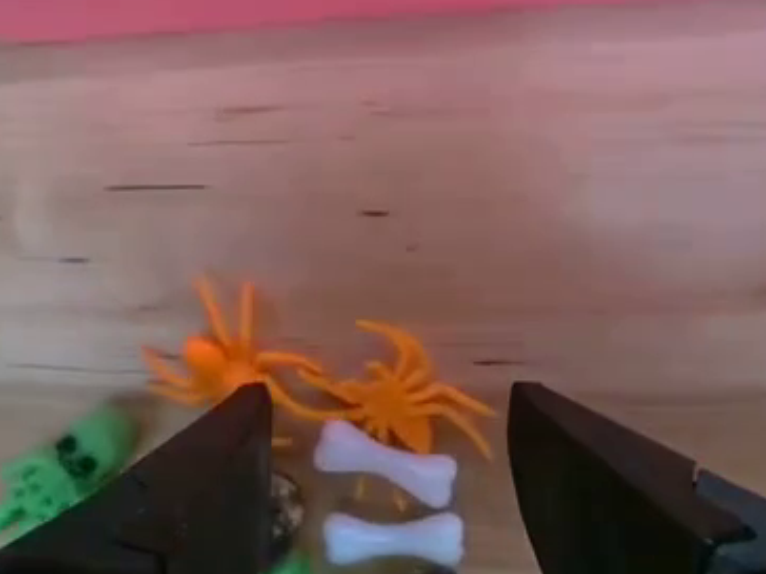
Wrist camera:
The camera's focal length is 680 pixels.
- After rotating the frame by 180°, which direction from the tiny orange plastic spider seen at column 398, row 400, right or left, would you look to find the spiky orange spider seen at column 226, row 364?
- Right
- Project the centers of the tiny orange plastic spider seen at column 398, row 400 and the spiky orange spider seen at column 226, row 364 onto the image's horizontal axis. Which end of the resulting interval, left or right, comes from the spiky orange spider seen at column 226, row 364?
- Left
